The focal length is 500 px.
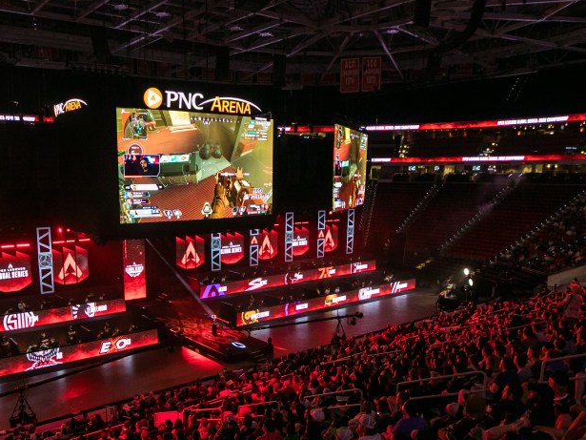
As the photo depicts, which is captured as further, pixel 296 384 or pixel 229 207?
pixel 229 207

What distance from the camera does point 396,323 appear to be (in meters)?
25.5

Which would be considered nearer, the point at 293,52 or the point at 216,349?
the point at 216,349

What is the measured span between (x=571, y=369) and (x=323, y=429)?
3.74 meters

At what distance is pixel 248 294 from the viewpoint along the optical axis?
2661cm

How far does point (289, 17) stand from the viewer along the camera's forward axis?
735 inches

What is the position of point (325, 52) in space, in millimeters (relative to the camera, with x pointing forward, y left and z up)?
(26557, -1392, 8174)

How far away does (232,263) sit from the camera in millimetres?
28030

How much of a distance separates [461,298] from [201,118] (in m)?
17.2

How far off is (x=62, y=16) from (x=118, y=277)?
11.2 meters

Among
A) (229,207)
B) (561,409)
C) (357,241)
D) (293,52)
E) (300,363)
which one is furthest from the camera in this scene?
(357,241)

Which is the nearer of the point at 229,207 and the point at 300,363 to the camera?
the point at 300,363

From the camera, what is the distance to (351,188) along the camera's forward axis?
95.0ft

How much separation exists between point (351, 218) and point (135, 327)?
17575 mm

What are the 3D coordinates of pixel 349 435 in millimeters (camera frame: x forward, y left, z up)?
(5984, -649, -2587)

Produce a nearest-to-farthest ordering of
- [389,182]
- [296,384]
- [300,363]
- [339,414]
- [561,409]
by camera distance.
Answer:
[561,409] → [339,414] → [296,384] → [300,363] → [389,182]

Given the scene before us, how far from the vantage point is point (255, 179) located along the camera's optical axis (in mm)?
19426

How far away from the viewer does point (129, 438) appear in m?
8.66

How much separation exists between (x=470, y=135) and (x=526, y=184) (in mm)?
6328

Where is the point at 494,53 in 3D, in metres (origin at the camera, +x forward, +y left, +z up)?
(28.21, -9.83, 8.18)

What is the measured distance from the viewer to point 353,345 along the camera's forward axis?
16.6m

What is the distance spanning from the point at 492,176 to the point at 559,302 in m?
26.4

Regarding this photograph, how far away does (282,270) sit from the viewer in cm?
2860
